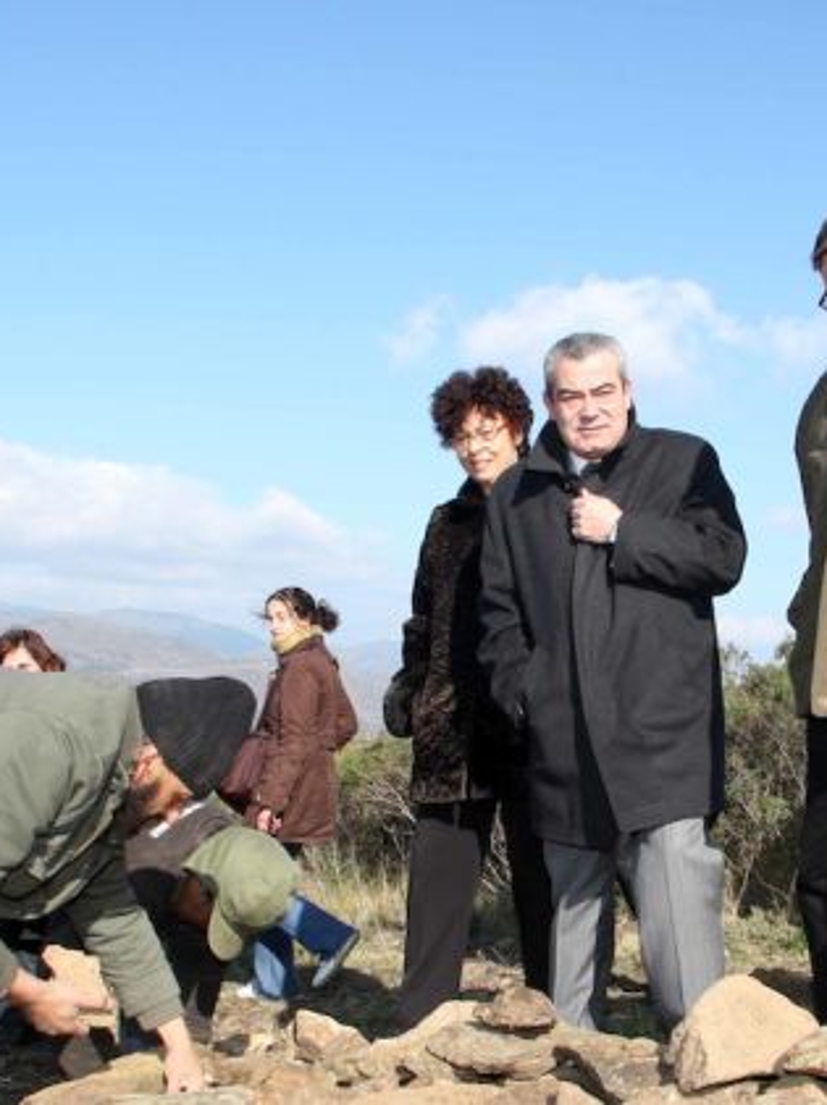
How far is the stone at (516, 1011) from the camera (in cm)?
446.1
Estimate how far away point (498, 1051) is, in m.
4.270
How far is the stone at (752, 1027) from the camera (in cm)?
355.3
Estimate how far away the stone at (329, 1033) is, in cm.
478.9
